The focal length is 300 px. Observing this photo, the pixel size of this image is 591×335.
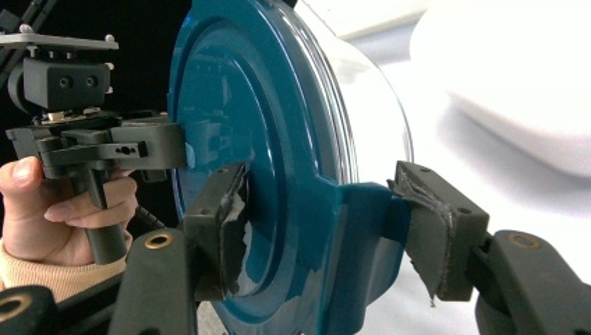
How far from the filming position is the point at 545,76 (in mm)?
123

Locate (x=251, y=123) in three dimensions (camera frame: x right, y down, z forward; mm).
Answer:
(-13, -13, 90)

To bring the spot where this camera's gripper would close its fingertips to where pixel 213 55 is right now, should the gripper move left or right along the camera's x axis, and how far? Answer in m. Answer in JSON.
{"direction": "left", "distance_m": 0.039}

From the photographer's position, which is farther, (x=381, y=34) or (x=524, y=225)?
(x=381, y=34)

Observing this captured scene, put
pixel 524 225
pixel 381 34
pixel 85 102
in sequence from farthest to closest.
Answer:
pixel 381 34 → pixel 85 102 → pixel 524 225

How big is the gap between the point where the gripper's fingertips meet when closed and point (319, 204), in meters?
0.043

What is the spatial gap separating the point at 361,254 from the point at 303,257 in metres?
0.016

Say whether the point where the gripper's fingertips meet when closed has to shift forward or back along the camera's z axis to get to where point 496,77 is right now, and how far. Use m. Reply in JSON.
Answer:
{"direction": "forward", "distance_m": 0.025}

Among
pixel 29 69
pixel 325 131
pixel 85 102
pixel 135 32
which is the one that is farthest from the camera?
pixel 135 32

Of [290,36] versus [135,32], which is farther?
[135,32]

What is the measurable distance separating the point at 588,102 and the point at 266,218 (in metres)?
0.122

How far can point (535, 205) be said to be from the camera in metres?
0.161

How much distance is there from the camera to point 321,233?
0.070 m

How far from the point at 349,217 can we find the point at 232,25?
71 mm

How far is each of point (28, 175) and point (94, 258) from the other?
8.8 centimetres

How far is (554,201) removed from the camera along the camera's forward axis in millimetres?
156

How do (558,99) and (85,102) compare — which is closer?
(558,99)

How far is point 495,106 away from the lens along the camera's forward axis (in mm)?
133

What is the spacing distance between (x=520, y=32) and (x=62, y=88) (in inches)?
10.49

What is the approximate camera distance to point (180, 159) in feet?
0.542

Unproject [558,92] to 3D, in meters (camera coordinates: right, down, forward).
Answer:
(0.102, -0.029, 0.117)

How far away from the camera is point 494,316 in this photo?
6.2cm

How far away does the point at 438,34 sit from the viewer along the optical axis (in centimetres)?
17.3

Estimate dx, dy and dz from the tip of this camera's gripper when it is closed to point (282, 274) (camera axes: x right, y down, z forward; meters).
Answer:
(-0.013, 0.024, -0.025)

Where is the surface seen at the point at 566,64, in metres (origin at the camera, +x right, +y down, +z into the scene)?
(0.107, -0.040, 0.119)

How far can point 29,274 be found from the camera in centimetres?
21.7
